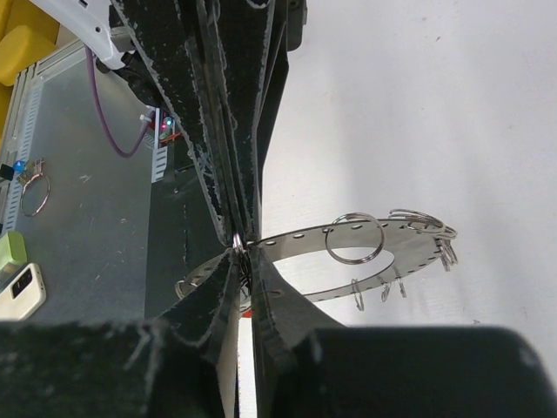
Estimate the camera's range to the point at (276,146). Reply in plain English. The point at (276,146) sits about 18.8 inches away.
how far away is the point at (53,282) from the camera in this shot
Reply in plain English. About 22.3 inches from the camera.
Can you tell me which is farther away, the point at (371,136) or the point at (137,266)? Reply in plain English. The more distant is the point at (137,266).
